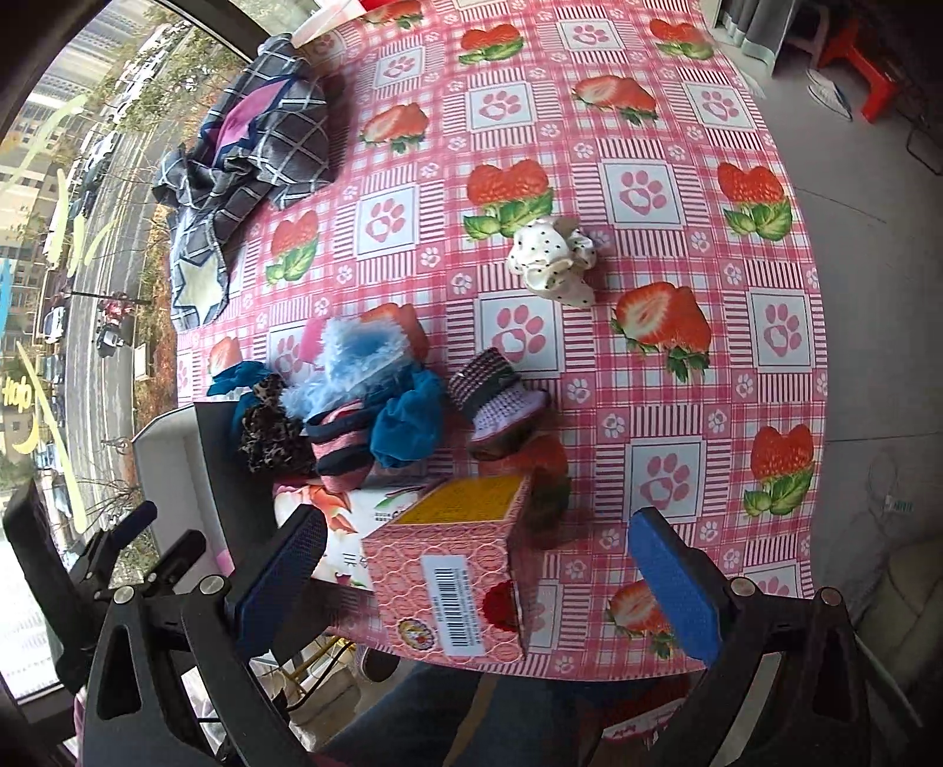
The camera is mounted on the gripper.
- the blue cloth @ [407, 429] major axis length (m): 0.076
- width (the blue cloth @ [407, 429]) (m): 0.050
- d(the blue cloth @ [407, 429], the box @ [453, 568]) (m): 0.128
- camera-to-blue cloth @ [407, 429] distance (m): 0.265
- estimated depth of the box @ [453, 568] (m): 0.158
